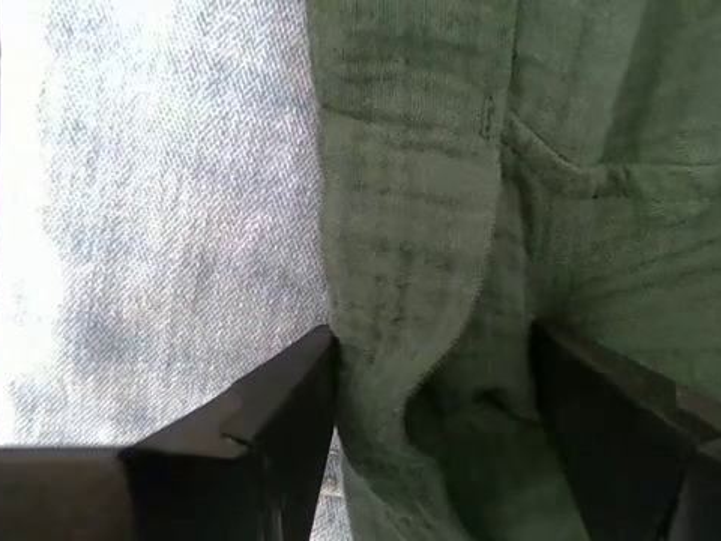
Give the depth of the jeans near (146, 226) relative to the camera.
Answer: 10.3cm.
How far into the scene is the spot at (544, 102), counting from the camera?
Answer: Around 9.1cm.
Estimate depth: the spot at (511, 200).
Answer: Close to 9.6cm.
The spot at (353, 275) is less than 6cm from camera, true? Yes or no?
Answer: no
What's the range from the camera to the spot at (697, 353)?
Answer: Looks like 10.1cm.
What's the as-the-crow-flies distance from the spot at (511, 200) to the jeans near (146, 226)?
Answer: They're about 7.5cm apart.
